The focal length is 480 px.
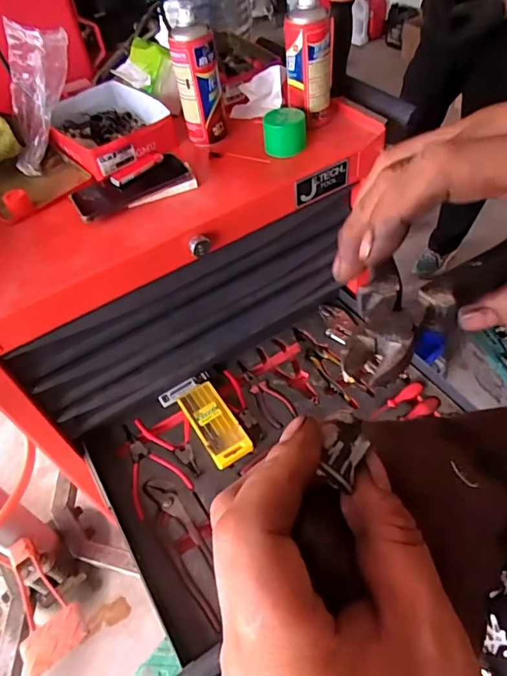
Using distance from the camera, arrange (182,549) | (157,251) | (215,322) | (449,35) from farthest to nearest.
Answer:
1. (449,35)
2. (215,322)
3. (182,549)
4. (157,251)

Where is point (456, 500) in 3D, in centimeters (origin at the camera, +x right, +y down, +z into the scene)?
(7.6, 6.1, 17.9)

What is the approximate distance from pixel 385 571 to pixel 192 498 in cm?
64.5

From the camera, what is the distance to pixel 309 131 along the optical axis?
2.417 feet

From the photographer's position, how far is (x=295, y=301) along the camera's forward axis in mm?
885

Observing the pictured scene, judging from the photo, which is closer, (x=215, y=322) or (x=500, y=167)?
(x=500, y=167)

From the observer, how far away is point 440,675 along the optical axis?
13.8 cm

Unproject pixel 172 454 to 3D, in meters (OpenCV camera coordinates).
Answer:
(-0.137, 0.196, 0.805)

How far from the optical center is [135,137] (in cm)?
71.7

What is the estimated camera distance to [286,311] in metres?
0.888

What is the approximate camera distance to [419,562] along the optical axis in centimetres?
15.5

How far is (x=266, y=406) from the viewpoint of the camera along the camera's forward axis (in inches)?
33.38

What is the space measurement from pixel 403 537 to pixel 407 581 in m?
0.013

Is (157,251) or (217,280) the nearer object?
(157,251)

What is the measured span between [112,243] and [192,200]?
0.128 meters

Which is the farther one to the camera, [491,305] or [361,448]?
[491,305]

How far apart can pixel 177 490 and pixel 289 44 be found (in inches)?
27.46

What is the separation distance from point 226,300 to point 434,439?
0.605 meters

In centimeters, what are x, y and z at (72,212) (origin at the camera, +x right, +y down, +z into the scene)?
(-25.1, -17.3, 65.8)

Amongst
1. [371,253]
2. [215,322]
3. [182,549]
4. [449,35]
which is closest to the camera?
[371,253]

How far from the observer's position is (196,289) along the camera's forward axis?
0.730 meters

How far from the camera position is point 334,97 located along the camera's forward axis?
80.3 cm

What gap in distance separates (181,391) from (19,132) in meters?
0.508
